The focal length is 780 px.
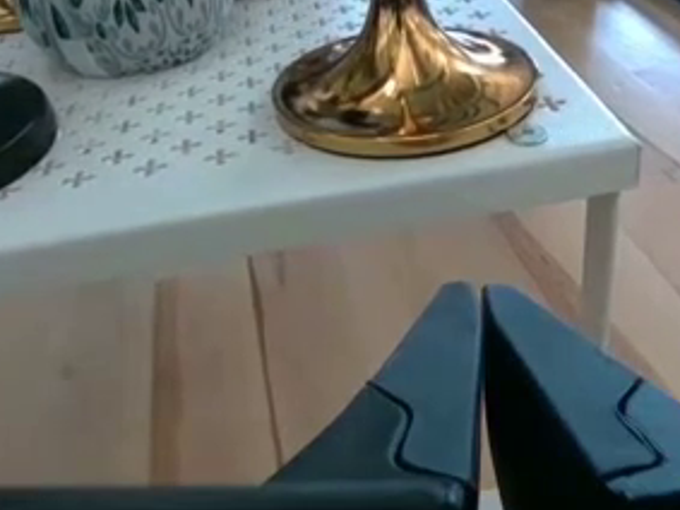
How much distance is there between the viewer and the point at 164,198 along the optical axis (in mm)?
169

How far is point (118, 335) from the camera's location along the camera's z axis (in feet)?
1.139

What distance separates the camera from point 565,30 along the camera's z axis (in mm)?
568

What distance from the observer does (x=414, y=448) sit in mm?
64

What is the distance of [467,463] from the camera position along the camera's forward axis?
0.203 ft

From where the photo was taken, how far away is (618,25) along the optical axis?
566mm

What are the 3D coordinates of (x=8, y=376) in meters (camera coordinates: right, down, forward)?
(-0.133, 0.049, 0.336)

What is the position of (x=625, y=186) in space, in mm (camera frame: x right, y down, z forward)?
(64, -15, 168)

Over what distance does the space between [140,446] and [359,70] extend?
0.592 feet

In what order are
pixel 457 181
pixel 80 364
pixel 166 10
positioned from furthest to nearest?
pixel 80 364, pixel 166 10, pixel 457 181

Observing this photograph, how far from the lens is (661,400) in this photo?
70 millimetres

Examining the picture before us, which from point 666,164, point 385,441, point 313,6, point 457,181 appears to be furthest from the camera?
point 666,164

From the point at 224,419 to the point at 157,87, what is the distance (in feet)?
0.453

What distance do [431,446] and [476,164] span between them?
10.9cm

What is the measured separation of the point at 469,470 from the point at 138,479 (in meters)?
0.246

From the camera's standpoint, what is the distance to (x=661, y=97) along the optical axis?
46.7 cm

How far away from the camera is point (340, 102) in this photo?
0.577 ft

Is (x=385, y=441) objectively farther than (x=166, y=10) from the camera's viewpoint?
No

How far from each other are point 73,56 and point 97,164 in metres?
0.043

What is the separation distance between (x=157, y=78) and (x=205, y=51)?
0.018 meters

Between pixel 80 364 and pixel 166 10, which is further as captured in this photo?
pixel 80 364

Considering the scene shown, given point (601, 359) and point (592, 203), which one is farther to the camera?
point (592, 203)

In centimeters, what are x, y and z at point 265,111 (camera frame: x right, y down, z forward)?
(-1.8, -3.6, 19.6)
